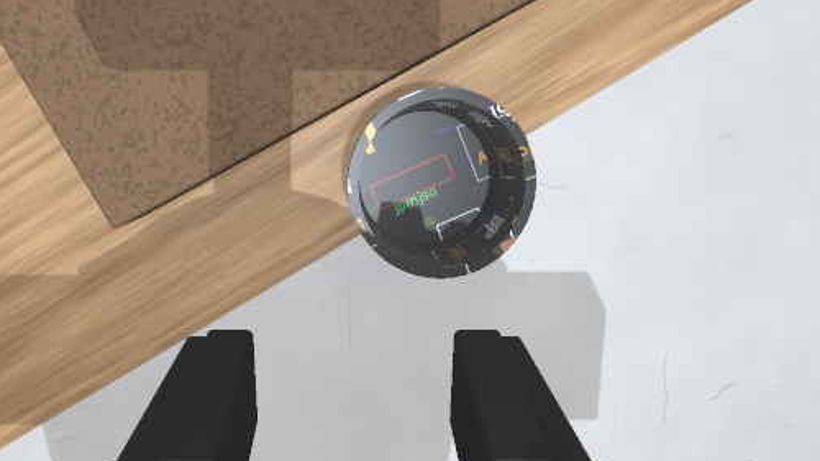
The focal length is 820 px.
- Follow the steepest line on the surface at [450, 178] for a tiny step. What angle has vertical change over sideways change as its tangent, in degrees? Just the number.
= 0
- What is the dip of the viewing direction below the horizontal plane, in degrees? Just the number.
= 81
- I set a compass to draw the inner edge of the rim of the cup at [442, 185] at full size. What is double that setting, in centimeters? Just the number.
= 6
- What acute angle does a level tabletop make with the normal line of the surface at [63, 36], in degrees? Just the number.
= 90
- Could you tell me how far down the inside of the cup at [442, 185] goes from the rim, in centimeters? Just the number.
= 5
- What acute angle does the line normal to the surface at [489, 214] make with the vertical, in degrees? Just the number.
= 86
